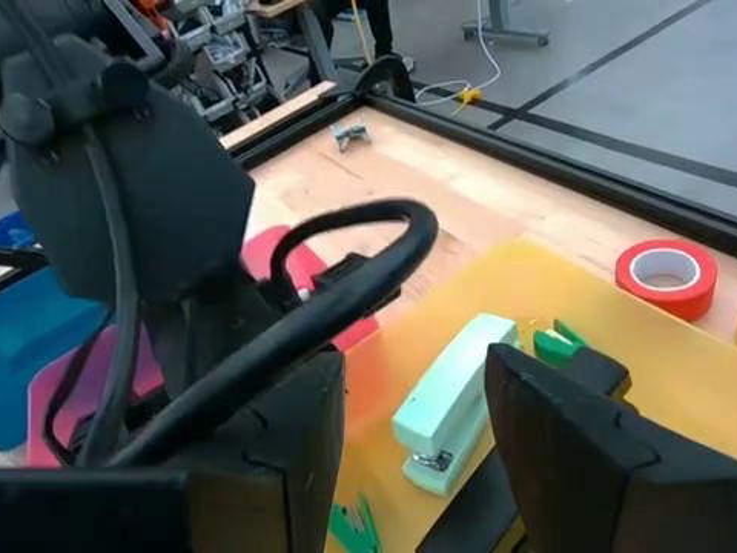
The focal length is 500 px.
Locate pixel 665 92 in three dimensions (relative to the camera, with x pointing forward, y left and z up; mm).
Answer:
(2094, -1255, 776)

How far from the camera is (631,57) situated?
7.906 feet

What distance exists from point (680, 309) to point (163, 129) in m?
0.324

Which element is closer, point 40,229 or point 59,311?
point 40,229

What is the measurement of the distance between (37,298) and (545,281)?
1.847 feet

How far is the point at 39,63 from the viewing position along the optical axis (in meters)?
0.135

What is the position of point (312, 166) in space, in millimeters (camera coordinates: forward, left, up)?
(682, 77, 150)

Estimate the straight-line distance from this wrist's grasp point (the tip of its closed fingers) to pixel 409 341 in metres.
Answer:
0.233

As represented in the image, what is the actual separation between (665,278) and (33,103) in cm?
37.3

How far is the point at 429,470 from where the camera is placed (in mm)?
295

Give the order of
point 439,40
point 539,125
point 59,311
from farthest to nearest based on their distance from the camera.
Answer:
point 439,40
point 539,125
point 59,311

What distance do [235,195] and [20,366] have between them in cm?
54.3

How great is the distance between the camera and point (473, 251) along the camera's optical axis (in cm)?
44.9

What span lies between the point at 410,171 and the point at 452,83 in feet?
8.266

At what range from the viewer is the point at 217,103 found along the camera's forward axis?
85.92 inches

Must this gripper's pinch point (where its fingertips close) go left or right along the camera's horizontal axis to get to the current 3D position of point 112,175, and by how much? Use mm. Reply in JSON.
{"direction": "left", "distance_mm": 83}

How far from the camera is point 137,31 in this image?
0.195 m

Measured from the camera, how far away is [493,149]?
54.8cm

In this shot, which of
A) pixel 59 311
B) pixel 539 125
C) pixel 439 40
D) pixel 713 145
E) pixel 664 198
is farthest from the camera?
pixel 439 40

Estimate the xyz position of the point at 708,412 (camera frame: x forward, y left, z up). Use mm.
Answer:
(253, -174, -70)

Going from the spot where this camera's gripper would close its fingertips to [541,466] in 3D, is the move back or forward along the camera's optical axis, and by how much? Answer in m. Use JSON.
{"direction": "back", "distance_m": 0.030}

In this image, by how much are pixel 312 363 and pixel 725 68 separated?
2657 mm

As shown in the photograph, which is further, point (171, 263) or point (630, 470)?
point (171, 263)

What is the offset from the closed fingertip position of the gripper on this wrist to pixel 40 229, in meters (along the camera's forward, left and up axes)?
(0.028, 0.101, 0.032)

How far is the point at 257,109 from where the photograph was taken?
2.299 m

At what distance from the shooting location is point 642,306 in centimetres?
27.5

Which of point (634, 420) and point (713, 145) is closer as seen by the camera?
point (634, 420)
